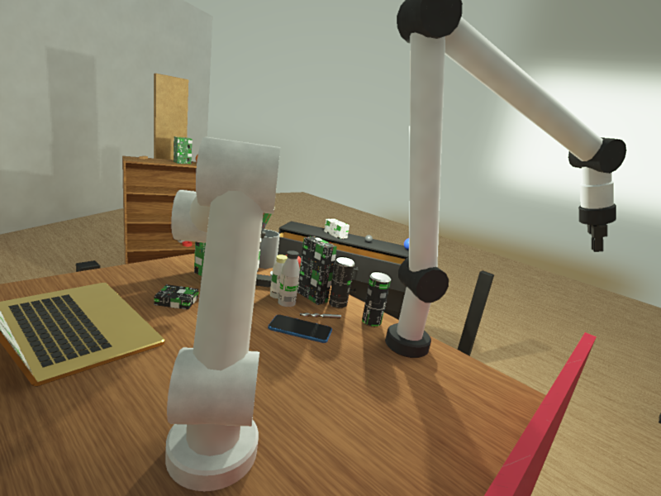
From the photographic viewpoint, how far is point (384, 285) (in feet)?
3.128

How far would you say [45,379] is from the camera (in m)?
0.639

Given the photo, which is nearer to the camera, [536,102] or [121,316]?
[536,102]

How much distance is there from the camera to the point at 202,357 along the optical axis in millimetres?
496

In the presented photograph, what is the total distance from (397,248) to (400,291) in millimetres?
253

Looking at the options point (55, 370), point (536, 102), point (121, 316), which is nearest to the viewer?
point (55, 370)

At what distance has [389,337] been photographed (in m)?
0.900

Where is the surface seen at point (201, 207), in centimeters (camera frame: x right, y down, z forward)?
(-21.4, -6.6, 63.1)

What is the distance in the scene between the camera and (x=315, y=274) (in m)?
1.056

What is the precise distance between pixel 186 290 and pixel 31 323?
0.315 m

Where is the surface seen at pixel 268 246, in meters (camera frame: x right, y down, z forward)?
(-0.199, -0.004, 1.238)

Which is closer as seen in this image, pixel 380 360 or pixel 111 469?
pixel 111 469

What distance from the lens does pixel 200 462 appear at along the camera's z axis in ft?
1.658

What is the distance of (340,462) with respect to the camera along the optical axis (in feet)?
1.902

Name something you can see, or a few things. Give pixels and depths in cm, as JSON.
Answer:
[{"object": "box", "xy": [176, 297], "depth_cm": 93.7}, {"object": "bottle", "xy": [289, 280], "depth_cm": 100.5}, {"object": "can", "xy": [341, 283], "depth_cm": 103.5}, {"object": "phone", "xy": [300, 328], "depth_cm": 91.7}]

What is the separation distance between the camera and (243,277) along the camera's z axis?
1.684 ft

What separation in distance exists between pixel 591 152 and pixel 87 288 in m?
1.252

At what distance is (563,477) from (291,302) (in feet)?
5.149
